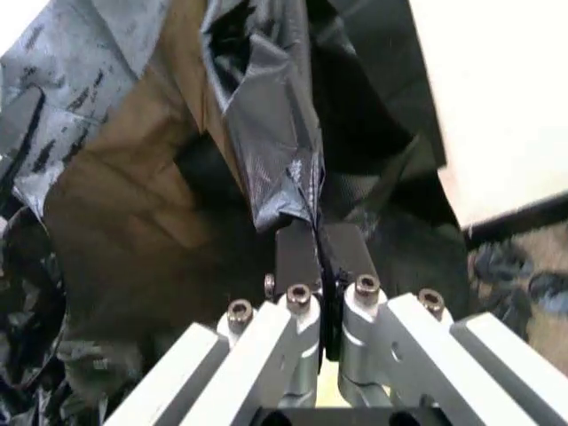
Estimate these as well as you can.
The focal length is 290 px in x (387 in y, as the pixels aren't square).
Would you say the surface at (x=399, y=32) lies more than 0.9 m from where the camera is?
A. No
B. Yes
A
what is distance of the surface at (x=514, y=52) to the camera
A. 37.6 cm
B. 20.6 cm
A
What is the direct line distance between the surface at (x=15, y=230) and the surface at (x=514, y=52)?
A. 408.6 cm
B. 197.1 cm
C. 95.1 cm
C
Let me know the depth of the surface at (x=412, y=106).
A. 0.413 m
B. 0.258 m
A
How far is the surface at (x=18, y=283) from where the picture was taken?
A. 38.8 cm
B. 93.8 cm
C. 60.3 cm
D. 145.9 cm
C
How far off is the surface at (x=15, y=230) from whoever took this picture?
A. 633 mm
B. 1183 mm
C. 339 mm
A
